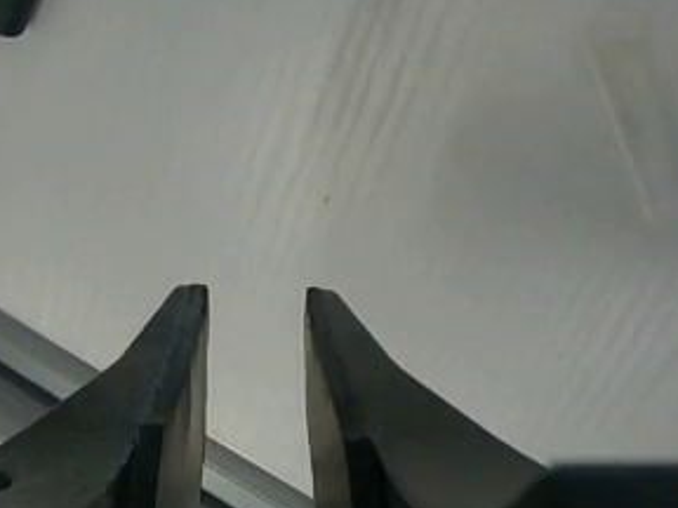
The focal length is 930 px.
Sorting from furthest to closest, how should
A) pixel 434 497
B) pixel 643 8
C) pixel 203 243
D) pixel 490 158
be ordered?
pixel 203 243
pixel 490 158
pixel 643 8
pixel 434 497

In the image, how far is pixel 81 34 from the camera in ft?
0.698

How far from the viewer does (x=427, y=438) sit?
8.8 centimetres

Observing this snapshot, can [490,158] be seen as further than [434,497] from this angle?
Yes

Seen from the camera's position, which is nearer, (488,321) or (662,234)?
(662,234)

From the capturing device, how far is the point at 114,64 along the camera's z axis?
0.212 m

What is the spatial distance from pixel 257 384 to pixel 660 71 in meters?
0.118

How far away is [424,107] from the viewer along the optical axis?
0.616 feet

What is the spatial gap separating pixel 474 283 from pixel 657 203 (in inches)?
1.59

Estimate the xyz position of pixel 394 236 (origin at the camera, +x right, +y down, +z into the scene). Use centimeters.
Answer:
(1.2, -0.4, 20.1)

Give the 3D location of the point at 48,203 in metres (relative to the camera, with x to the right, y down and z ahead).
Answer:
(-0.076, -0.013, 0.235)

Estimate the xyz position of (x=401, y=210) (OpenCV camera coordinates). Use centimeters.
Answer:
(1.3, -0.9, 19.8)

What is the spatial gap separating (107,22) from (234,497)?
12.7 centimetres

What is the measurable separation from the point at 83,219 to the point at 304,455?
0.081 m

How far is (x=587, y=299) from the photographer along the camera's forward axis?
19.0 cm

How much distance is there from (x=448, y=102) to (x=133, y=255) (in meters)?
0.092

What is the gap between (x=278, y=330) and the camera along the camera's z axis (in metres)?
0.221

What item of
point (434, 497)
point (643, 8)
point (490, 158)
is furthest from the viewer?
point (490, 158)

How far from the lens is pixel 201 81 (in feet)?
0.673

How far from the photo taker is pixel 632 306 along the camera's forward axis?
18.7cm

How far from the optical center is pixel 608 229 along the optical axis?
183 mm

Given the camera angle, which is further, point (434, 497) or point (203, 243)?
point (203, 243)

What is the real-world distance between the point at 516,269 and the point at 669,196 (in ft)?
0.109
